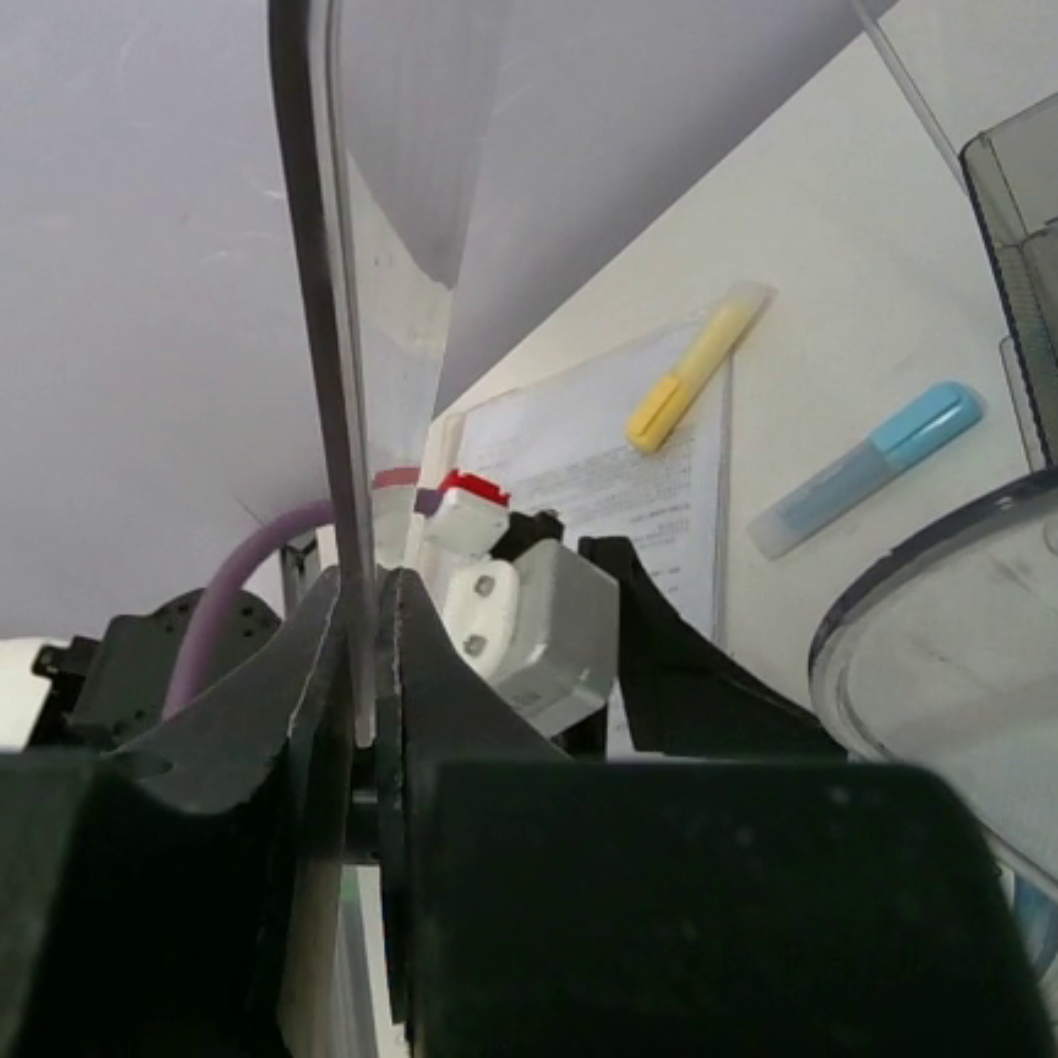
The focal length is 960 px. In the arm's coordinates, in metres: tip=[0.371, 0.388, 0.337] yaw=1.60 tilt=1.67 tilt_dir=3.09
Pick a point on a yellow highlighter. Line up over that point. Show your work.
Yellow highlighter: at (667, 402)
Spot straight below the gripper: (1042, 1055)
Gap right in the image: about -0.048 m
Gap up in the image: about 0.346 m
Image right, in the arm's axes = (cos(yaw), sin(yaw)) = (cos(1.60), sin(1.60)) = (-0.029, 1.000)
Image up, in the arm's axes = (-sin(yaw), cos(yaw)) = (-1.000, -0.029)
Move = gap right * image right + gap up * image up = -0.048 * (-0.029, 1.000) + 0.346 * (-1.000, -0.029) = (-0.345, -0.058) m
Target = tip + move = (0.371, 0.388) + (-0.345, -0.058) = (0.026, 0.330) m
Distance to move = sqrt((-0.345)^2 + (-0.058)^2) = 0.350 m
Lined up before moving (within 0.02 m)? 0.350 >= 0.02, so no
